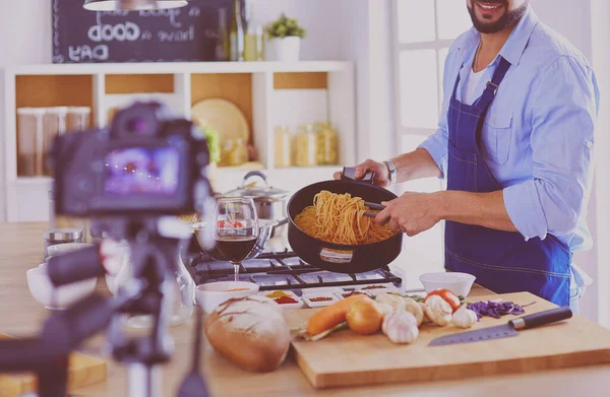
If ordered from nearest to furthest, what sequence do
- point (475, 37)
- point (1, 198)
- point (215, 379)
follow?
point (215, 379) < point (475, 37) < point (1, 198)

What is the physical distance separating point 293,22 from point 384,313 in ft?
11.4

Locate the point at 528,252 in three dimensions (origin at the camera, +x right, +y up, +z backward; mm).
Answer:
(587, -142, -2162)

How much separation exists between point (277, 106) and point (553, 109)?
3097 millimetres

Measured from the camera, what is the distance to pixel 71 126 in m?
4.47

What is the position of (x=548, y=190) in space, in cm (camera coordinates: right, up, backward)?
(58, 2, -195)

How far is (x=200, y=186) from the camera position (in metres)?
0.75

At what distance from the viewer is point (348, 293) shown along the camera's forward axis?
1.80 meters

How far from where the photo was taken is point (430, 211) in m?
2.11

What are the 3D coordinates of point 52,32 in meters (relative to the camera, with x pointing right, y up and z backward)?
(-1.44, 0.95, -4.70)

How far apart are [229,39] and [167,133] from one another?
4.14m

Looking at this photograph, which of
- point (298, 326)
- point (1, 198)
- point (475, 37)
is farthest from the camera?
point (1, 198)

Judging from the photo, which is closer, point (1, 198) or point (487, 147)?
point (487, 147)

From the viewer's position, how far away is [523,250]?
2.17 meters

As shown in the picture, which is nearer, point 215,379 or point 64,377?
point 64,377

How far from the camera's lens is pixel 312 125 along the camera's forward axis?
501cm

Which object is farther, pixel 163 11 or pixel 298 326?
pixel 163 11

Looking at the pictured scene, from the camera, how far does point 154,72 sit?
15.0 ft

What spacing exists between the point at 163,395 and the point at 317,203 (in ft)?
3.38

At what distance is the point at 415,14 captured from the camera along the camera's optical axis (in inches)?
175

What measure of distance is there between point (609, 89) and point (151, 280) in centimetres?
228

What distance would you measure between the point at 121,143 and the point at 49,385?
0.22m

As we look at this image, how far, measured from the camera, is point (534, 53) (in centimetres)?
213
